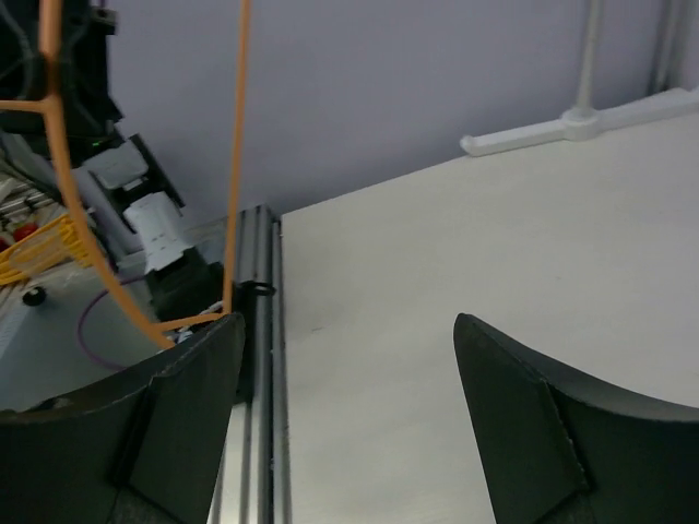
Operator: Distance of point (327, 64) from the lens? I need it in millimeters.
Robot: 655 mm
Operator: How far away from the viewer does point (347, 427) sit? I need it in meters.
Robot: 0.442 m
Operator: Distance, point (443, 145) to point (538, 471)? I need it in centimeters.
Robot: 74.2 cm
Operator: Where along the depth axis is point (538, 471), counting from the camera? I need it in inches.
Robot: 3.3 in
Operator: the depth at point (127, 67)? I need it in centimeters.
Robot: 62.3 cm
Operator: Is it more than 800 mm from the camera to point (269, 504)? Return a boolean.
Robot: false
